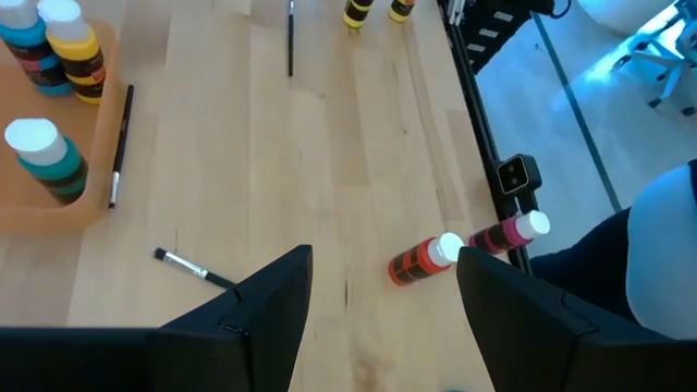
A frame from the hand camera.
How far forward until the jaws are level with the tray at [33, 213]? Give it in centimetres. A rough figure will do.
13 centimetres in the pointing direction.

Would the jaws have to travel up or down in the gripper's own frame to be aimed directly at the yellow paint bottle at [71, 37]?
You'd move up.

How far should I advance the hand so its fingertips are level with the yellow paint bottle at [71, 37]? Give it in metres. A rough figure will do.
Roughly 0.21 metres.

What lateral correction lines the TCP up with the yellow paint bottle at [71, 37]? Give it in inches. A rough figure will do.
Maybe 9 inches to the left.

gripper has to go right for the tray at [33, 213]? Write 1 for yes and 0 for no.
0

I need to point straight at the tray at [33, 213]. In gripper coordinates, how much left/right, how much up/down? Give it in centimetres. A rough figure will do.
Go 23 centimetres to the left and 4 centimetres down.

